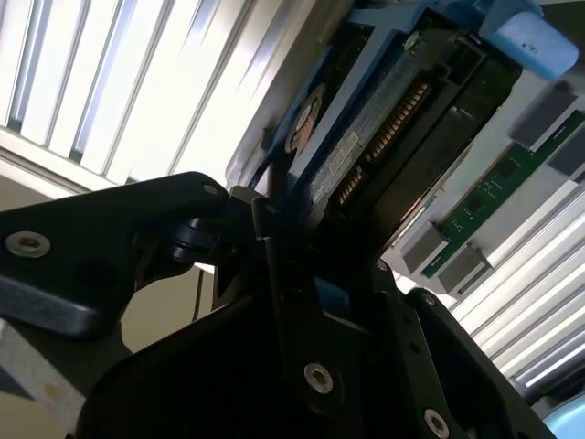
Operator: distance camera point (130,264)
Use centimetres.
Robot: 7 cm
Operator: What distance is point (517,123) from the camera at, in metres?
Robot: 0.22 m
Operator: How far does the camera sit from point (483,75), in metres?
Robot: 0.09 m
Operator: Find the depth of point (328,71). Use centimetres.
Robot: 18 cm
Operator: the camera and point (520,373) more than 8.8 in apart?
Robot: yep
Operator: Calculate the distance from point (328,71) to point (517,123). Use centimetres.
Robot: 13 cm
